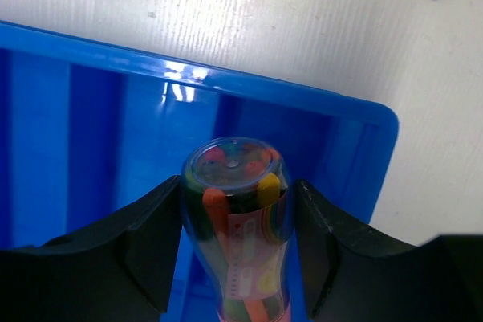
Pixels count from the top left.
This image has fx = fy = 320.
How much distance separates the camera from the marker at (217, 207)? I need it in inches. Round it. Leave out the unit. 5
